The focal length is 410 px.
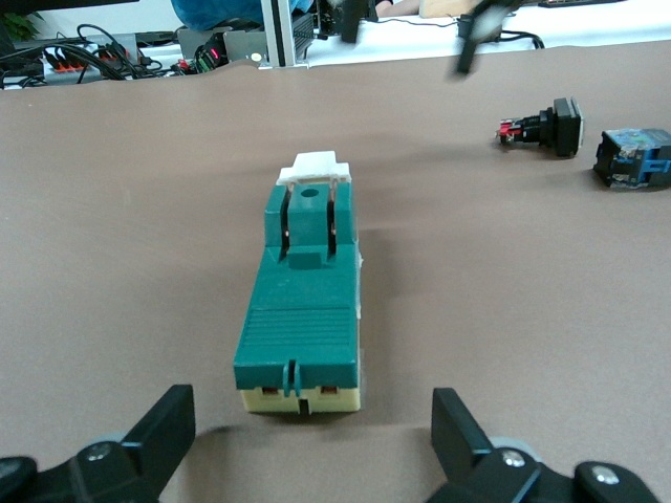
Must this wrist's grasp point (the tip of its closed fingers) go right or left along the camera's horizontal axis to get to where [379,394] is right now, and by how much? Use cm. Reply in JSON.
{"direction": "right", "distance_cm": 2.6}

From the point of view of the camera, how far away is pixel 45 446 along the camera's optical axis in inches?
5.88

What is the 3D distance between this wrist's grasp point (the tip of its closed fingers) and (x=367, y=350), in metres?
0.034

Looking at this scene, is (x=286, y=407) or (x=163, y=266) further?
(x=163, y=266)

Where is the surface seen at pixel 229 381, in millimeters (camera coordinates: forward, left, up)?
(168, 46, -52)

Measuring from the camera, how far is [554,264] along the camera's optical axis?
0.711ft

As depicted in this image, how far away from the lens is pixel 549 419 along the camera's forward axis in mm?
146

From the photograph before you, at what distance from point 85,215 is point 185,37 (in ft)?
2.013

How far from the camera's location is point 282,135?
16.03 inches

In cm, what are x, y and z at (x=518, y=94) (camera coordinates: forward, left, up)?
(47.3, -21.0, 18.9)

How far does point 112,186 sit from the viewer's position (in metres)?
0.335

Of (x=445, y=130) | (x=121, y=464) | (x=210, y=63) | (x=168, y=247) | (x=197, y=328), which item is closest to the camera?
(x=121, y=464)

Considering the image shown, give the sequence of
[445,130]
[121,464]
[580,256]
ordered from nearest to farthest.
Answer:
1. [121,464]
2. [580,256]
3. [445,130]

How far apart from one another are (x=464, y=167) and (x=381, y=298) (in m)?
0.170

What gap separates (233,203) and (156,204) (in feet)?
0.198

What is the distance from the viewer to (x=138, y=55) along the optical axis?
2.533 ft

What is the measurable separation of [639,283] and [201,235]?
249 millimetres

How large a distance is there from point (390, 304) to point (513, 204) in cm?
12.9

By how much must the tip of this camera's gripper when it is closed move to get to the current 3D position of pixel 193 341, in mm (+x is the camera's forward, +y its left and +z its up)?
(24, 57, 23)

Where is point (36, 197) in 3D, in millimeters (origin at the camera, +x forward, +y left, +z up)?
(328, 246, 48)

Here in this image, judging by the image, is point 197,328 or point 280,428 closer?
point 280,428

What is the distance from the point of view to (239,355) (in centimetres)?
14.2

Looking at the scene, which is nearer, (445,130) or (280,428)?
(280,428)

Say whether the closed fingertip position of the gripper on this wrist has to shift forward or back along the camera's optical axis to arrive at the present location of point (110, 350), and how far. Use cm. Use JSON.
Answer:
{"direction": "forward", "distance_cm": 2.2}

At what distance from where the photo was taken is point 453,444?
0.124m

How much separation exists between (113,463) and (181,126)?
424mm

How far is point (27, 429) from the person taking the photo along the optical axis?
156 millimetres
